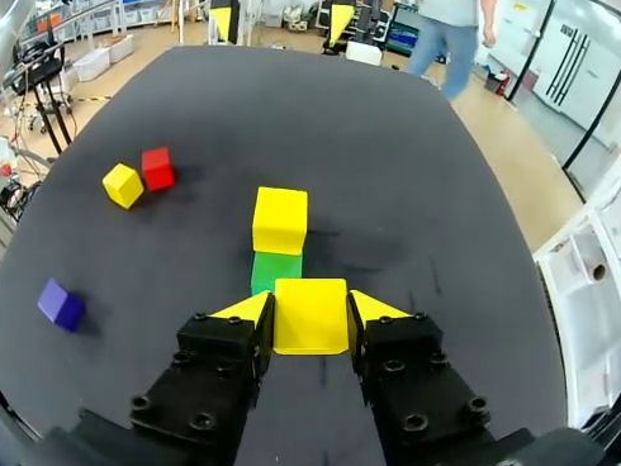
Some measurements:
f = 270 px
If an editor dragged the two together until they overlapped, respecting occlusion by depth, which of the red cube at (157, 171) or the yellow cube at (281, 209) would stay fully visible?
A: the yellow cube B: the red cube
A
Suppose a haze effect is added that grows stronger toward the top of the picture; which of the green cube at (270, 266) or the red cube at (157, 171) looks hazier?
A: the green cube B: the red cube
B
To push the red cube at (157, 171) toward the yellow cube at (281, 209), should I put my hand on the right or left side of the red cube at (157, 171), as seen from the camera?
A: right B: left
B
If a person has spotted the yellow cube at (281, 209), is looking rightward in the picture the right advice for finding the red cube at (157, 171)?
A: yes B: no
B
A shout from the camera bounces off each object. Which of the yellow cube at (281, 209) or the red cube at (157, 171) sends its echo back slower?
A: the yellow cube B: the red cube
B
